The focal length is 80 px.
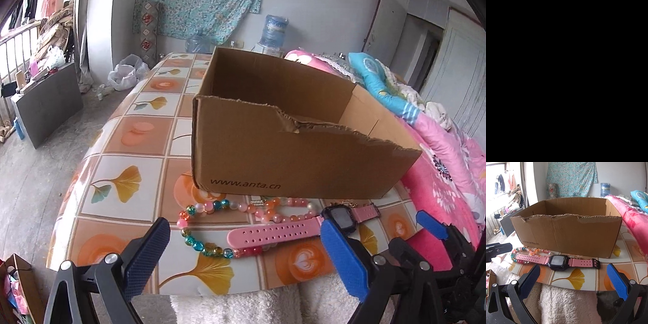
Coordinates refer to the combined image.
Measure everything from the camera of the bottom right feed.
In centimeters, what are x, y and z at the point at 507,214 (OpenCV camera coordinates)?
(-112.5, -53.0, 117.1)

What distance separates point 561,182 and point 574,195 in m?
0.49

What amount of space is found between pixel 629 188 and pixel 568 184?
1599mm

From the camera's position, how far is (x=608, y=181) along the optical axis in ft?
4.48

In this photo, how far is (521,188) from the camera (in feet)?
4.39

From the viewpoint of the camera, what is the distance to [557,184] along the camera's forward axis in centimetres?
169.6

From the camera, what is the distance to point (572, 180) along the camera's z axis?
5.202 feet

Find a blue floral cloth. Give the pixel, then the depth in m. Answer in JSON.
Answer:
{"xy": [571, 177], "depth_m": 1.529}

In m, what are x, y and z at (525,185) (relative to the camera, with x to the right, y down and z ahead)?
(-0.952, -1.256, 1.330)

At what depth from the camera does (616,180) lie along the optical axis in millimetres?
1273

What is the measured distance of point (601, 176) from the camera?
52.87 inches

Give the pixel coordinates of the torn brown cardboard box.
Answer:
(569, 233)

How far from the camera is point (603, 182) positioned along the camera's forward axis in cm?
142.7

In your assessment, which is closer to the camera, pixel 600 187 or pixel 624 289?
pixel 624 289

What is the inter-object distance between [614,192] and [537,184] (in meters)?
1.83

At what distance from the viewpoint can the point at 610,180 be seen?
52.85 inches

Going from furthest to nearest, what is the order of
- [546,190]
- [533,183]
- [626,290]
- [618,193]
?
[546,190]
[618,193]
[533,183]
[626,290]

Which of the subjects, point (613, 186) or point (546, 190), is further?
point (546, 190)

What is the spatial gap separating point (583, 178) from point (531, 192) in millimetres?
1267

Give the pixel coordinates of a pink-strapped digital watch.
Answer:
[558,261]
